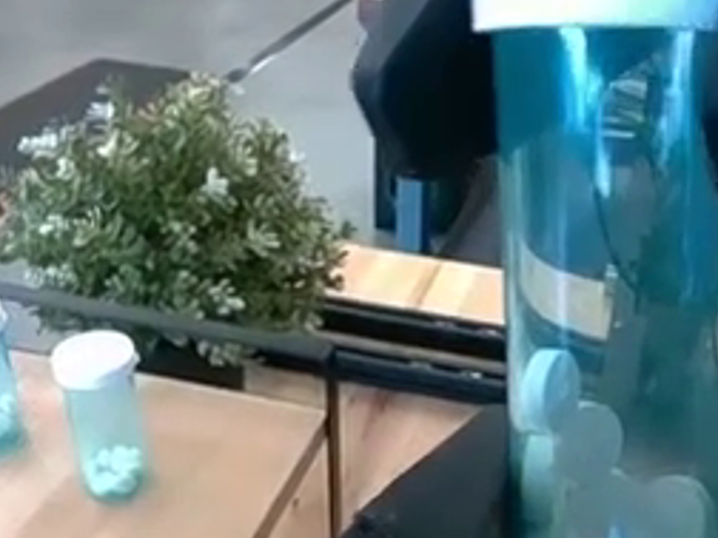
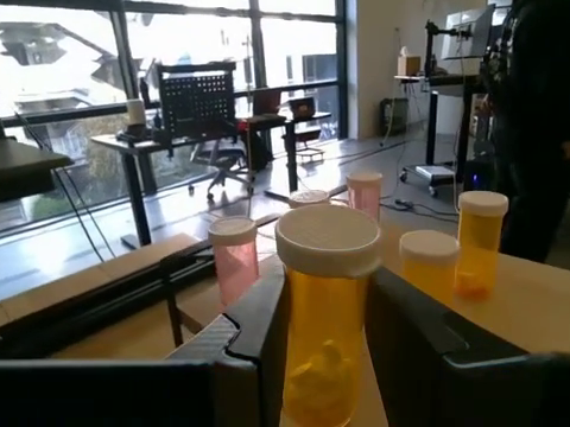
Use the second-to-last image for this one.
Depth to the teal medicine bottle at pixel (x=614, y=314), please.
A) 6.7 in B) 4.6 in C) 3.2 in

C

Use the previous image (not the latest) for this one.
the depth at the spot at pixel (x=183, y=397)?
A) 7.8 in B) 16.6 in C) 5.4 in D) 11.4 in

B

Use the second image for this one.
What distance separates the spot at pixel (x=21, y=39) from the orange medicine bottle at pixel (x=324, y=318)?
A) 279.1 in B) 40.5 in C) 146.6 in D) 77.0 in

C

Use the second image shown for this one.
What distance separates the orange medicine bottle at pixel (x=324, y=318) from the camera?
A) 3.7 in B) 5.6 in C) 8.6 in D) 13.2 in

A

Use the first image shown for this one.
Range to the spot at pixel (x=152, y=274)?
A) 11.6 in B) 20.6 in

B

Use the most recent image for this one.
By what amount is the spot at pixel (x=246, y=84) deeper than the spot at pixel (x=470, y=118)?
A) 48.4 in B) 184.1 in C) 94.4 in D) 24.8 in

A

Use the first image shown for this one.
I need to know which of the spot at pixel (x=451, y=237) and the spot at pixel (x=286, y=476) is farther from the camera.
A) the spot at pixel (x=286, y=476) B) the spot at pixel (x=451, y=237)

B

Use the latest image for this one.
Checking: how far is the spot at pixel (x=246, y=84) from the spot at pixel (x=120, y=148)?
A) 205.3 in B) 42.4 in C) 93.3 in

C

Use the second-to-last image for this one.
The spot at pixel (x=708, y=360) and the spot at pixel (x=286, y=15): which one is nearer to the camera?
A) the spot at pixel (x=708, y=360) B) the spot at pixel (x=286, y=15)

A

